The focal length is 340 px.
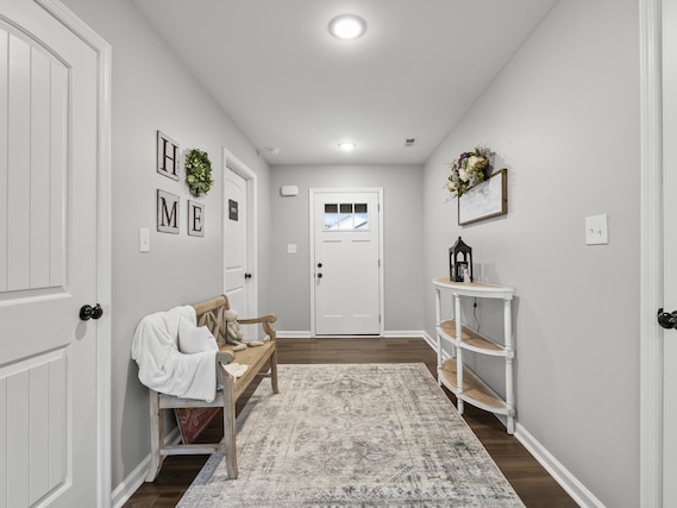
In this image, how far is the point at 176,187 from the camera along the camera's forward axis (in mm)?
2169

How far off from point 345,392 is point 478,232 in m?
1.71

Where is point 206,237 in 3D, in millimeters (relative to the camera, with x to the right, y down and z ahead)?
(-1009, -129, 2610)

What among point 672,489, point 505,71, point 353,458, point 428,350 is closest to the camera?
point 672,489

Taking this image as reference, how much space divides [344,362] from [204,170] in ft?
7.68

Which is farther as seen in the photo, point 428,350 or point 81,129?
point 428,350

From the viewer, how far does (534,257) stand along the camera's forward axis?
1894 mm

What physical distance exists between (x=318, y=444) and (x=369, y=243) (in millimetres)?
3005

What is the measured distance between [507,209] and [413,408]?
1562mm

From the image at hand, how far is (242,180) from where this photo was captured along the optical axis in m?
3.75

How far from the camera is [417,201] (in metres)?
4.67

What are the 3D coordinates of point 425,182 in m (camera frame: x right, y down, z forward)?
(1.19, -0.97, 4.54)

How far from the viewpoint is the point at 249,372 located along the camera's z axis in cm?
206

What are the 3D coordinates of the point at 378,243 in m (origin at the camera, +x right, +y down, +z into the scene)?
(0.57, -0.15, 4.67)

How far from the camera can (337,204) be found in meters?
4.68

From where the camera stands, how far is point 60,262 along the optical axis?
1296 mm

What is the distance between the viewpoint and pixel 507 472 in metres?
1.73

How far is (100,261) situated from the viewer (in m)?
1.47

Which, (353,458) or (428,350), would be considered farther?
(428,350)

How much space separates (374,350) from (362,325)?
68 centimetres

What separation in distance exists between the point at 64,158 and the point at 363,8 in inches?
60.9

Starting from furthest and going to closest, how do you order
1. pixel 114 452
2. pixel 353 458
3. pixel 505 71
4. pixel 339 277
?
1. pixel 339 277
2. pixel 505 71
3. pixel 353 458
4. pixel 114 452
